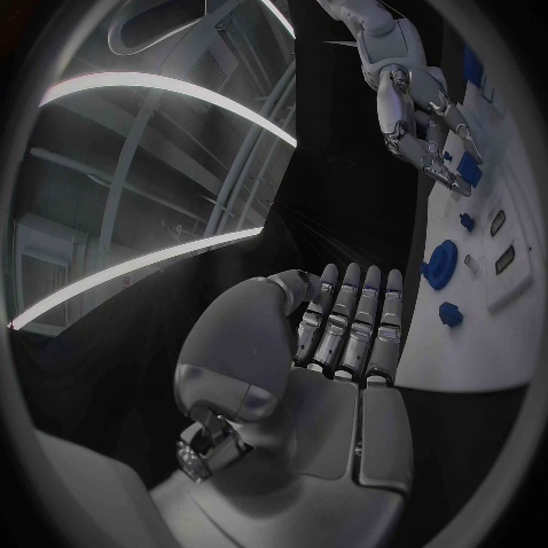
- distance from the spot at pixel (247,165) to the spot at pixel (325,189)?
A. 260 cm B. 163 cm
- B
- Which is the closer of the two, the spot at pixel (325,189) or the spot at pixel (195,159)?
A. the spot at pixel (325,189) B. the spot at pixel (195,159)
- A
- Let me check the distance from the spot at pixel (204,192) to the spot at pixel (243,158).
A. 124 cm B. 76 cm
- B
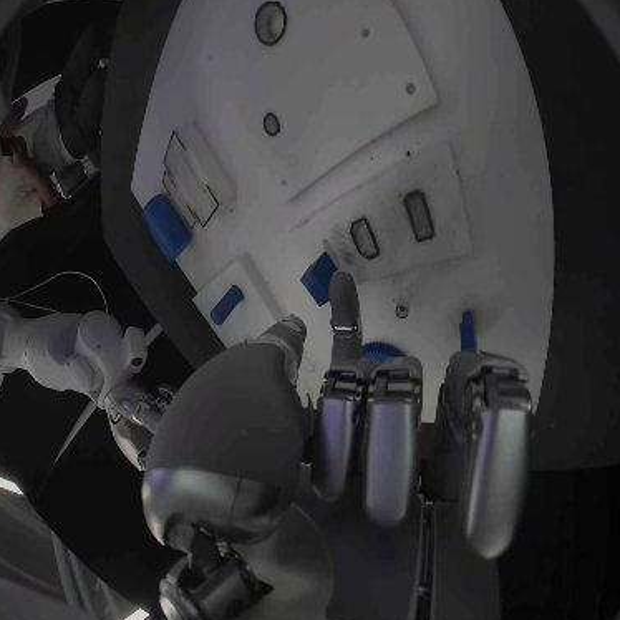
- distance from the spot at pixel (179,158) to the spot at pixel (221,241)?
A. 8 cm B. 4 cm
- A
- Which is the closer of the two, the spot at pixel (179,158) or the spot at pixel (241,269)?
A. the spot at pixel (179,158) B. the spot at pixel (241,269)
- A
- Let me check the distance from the spot at pixel (450,282) to the spot at pixel (166,186).
A. 67 cm B. 42 cm C. 17 cm D. 27 cm
- D
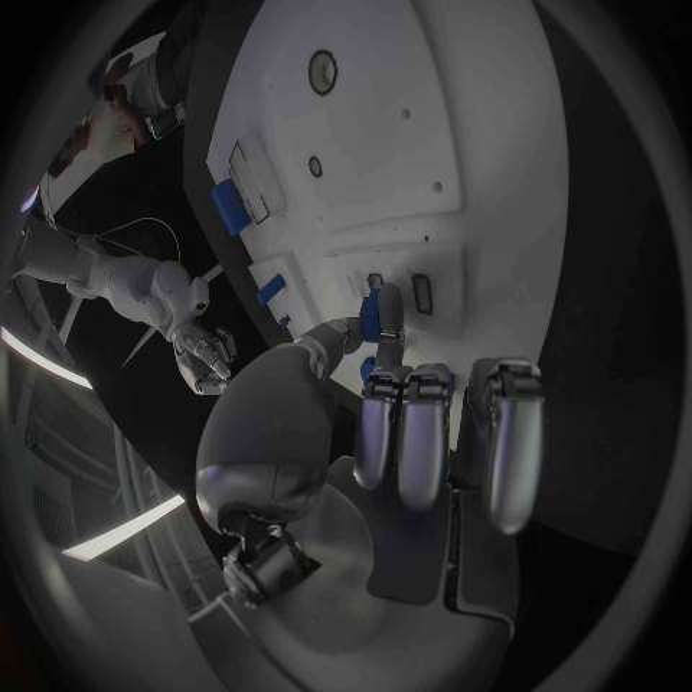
- distance from the spot at pixel (255,205) to the spot at pixel (378,218)?
A. 22 cm B. 37 cm C. 14 cm D. 61 cm
- C
- Which is the closer of the two, the spot at pixel (276,251) or the spot at pixel (192,336)?
A. the spot at pixel (192,336) B. the spot at pixel (276,251)
- B
- Let me check the distance from the spot at pixel (192,336) to the spot at pixel (402,270).
A. 11 cm B. 36 cm C. 64 cm D. 20 cm
- B
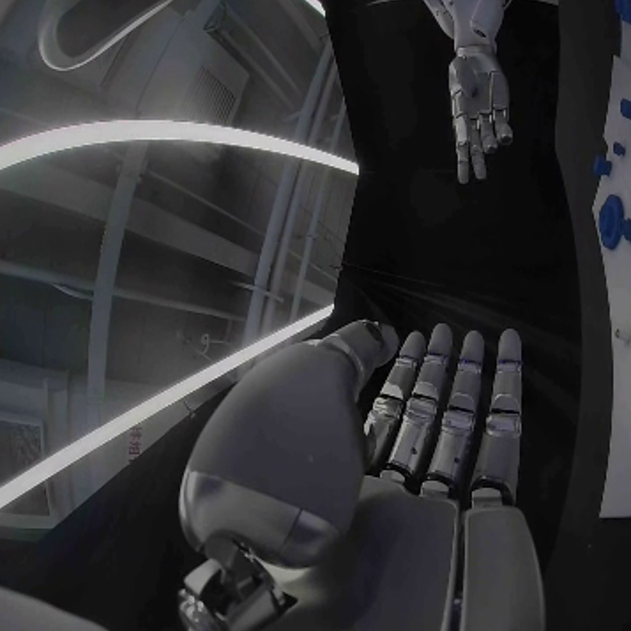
- distance from the spot at pixel (202,149) to the spot at pixel (142,214)?
A. 51 cm B. 166 cm C. 76 cm D. 112 cm
- C
- Which is the closer of the two, the spot at pixel (460,232) or the spot at pixel (142,214)?
A. the spot at pixel (460,232) B. the spot at pixel (142,214)
- A
- Let me check the distance from the spot at pixel (241,251) to the spot at pixel (460,232).
A. 123 cm B. 202 cm
- B
